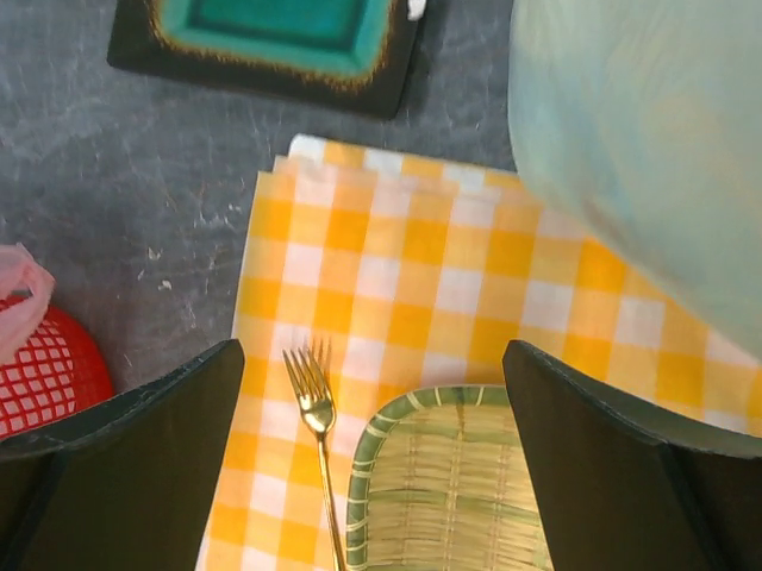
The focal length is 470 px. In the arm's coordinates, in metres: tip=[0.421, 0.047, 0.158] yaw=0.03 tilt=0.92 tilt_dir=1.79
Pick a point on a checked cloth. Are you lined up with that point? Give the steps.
Checked cloth: pixel (476, 274)
Spot straight below the gripper: (429, 328)
Error right in the picture ≈ 0.028 m
Error up in the picture ≈ 0.032 m
Picture right, in the arm's axes = (cos(yaw), sin(yaw)) = (cos(0.03), sin(0.03)) = (1.000, 0.030)
Picture up, in the arm's axes = (-sin(yaw), cos(yaw)) = (-0.030, 1.000)
Move = error right × picture right + error up × picture up = 0.028 × (1.000, 0.030) + 0.032 × (-0.030, 1.000) = (0.027, 0.033) m
Goal = tip + move = (0.421, 0.047) + (0.027, 0.033) = (0.448, 0.080) m
Length of the move = √(0.027² + 0.033²) = 0.043 m
Lined up (within 0.02 m)? 0.043 ≥ 0.02, so no
